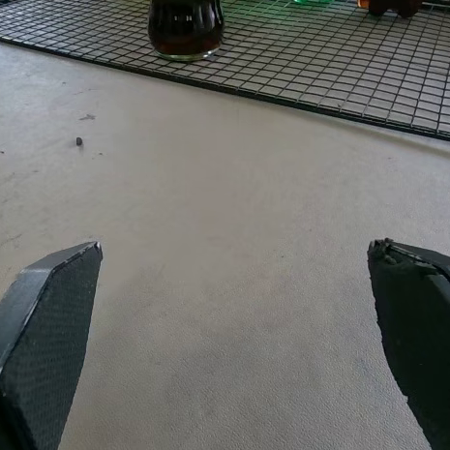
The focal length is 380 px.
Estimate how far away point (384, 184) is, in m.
0.180
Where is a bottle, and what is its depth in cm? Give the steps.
Pixel: (186, 17)
Edge pixels: (149, 23), (223, 23)
Size in the image = 223 - 149 = 74 px
Actual size ≈ 5.3 cm
Distance from the camera = focal length · actual size / size in the image = 380 · 5.3 / 74 = 27.2 cm
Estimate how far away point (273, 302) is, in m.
0.132
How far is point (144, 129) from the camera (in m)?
0.221
